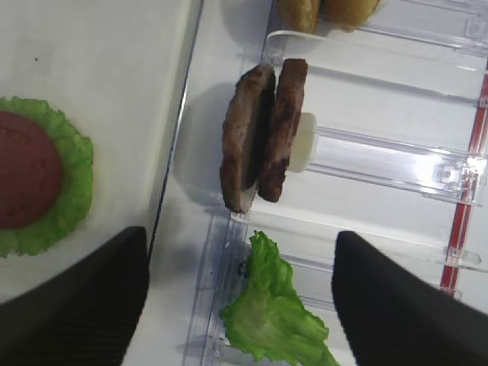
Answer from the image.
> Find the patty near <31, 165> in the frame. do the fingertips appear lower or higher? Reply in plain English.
In the frame, the fingertips appear lower than the patty near <31, 165>.
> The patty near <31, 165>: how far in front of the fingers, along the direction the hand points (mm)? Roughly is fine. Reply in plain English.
About 144 mm along the axis.
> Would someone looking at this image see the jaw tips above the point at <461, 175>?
No.
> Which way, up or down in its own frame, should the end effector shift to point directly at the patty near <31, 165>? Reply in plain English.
In the gripper's frame, the vertical direction toward the patty near <31, 165> is down.
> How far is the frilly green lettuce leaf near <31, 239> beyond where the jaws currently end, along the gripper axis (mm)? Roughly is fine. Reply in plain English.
Around 132 mm to go.
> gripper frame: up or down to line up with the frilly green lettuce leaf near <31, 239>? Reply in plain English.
To aim directly at the frilly green lettuce leaf near <31, 239>, the end effector must shift, in its own frame, down.
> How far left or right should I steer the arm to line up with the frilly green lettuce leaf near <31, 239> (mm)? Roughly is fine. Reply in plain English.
I'd say 155 mm to the left.
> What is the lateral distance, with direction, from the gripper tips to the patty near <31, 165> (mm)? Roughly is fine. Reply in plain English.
For the patty near <31, 165>: 150 mm to the left.
